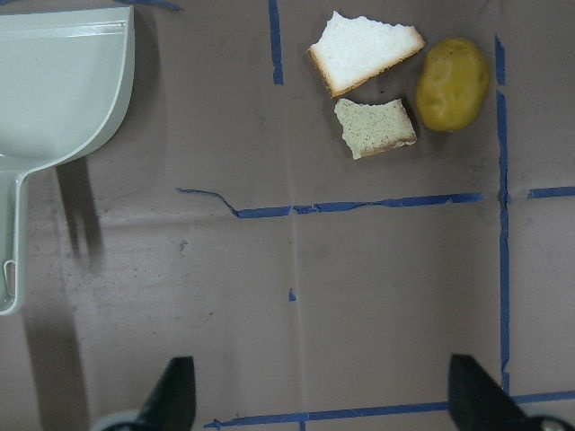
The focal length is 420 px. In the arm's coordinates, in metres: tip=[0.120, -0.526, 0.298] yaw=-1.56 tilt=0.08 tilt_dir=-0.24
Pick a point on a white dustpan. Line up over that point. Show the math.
White dustpan: at (66, 62)
Where the gripper would land: (296, 258)
Error right in the image: about -0.235 m
Error up in the image: about 0.216 m
Image right, in the arm's axes = (cos(yaw), sin(yaw)) = (cos(-1.56), sin(-1.56)) = (0.011, -1.000)
Image up, in the arm's axes = (-sin(yaw), cos(yaw)) = (1.000, 0.011)
Move = error right * image right + error up * image up = -0.235 * (0.011, -1.000) + 0.216 * (1.000, 0.011) = (0.213, 0.237) m
Goal = tip + move = (0.120, -0.526) + (0.213, 0.237) = (0.333, -0.289) m
Length of the move = sqrt(0.213^2 + 0.237^2) = 0.319 m
Lined up to begin with (within 0.02 m)? 0.319 >= 0.02, so no
